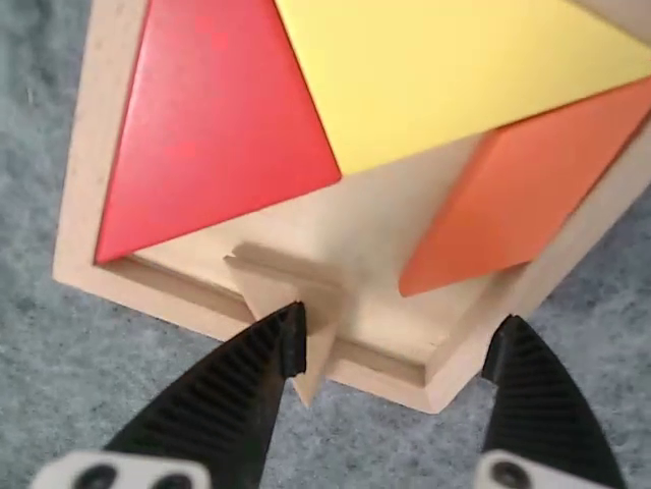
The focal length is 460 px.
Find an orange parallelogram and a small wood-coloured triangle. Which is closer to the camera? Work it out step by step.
Orange parallelogram: pixel (520, 194), depth ≈ 11.0 cm
Small wood-coloured triangle: pixel (290, 296), depth ≈ 13.2 cm
Depths: 11.0 < 13.2
Closer: orange parallelogram
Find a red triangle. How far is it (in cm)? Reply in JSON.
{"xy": [214, 132], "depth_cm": 10.5}
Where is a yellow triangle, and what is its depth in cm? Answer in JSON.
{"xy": [449, 72], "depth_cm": 9.6}
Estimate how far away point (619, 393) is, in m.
0.150
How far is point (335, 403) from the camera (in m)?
0.158
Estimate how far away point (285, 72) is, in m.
0.098
